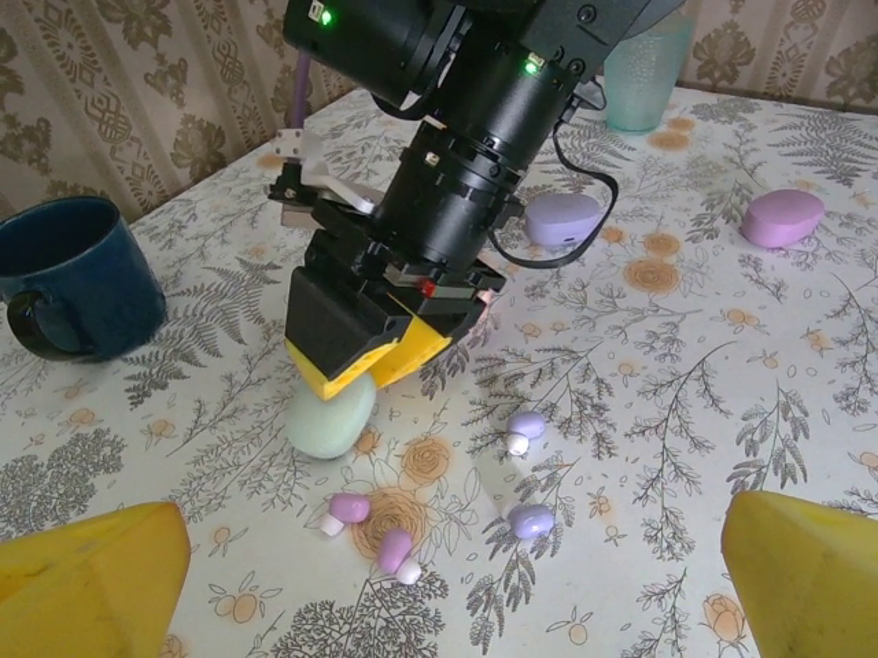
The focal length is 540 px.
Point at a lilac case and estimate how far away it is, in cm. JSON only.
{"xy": [563, 220], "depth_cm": 41.7}
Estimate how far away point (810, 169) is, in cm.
48.1
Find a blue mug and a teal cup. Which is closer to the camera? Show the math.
Blue mug: at (69, 281), depth ≈ 32.7 cm
Teal cup: at (645, 69), depth ≈ 50.1 cm
Compare the depths: 32.7 < 50.1
Closer to the camera: blue mug
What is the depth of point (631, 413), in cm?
31.5
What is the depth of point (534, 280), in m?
0.404
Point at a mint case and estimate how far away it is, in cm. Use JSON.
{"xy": [329, 422], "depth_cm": 29.4}
